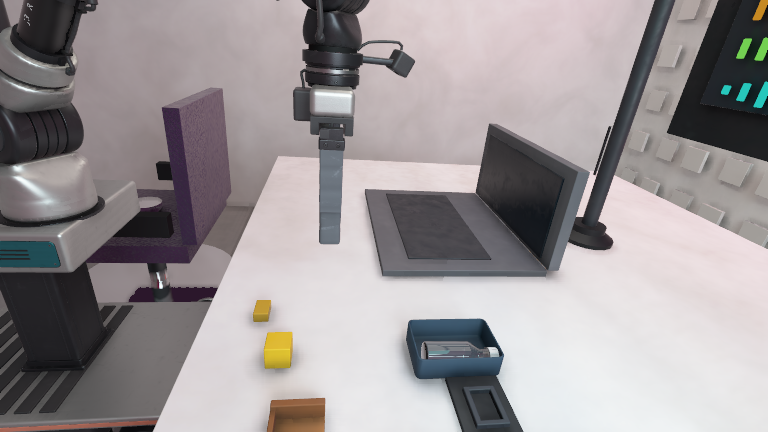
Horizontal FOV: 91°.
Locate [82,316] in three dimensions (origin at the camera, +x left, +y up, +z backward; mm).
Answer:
(639, -213, -807)

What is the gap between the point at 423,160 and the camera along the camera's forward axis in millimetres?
3033

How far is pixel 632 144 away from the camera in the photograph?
2.959m

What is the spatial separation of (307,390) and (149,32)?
2.723m

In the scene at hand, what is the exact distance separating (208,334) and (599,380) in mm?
698

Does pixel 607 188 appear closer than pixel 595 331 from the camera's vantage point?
No

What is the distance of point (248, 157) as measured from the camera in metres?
2.853

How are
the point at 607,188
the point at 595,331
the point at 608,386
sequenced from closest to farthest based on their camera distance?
the point at 608,386 < the point at 595,331 < the point at 607,188

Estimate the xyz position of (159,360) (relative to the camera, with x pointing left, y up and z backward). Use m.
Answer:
(0.500, -0.322, -0.848)

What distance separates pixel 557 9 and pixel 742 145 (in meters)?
2.493

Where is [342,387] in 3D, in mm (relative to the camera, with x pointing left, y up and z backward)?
(66, -273, -608)

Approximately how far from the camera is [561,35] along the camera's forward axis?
276.2 cm

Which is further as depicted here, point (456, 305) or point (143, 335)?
point (143, 335)

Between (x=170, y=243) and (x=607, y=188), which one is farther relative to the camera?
(x=170, y=243)

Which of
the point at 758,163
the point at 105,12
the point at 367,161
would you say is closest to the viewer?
the point at 367,161

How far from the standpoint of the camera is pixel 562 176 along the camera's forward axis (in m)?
0.910

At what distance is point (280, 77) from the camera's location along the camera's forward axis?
8.689 ft

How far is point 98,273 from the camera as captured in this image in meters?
1.673

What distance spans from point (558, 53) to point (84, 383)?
3.182 m

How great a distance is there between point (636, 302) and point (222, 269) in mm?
1614

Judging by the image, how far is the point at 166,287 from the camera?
1625 millimetres

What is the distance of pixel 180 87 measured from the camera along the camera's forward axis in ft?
8.521

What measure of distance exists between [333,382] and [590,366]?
0.466m
